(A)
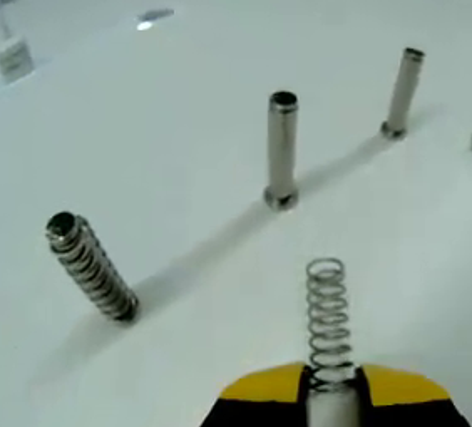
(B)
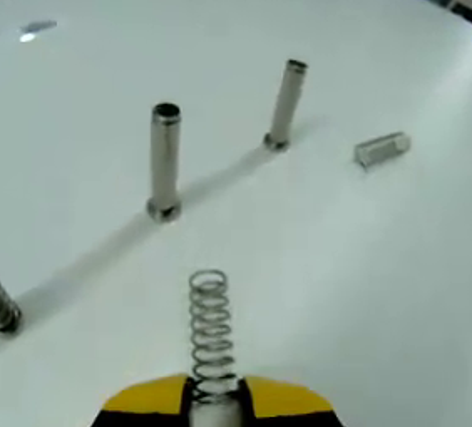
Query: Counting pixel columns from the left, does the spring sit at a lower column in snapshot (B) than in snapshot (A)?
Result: yes
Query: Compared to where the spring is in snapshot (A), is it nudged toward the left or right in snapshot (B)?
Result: left
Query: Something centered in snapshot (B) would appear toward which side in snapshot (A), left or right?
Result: right
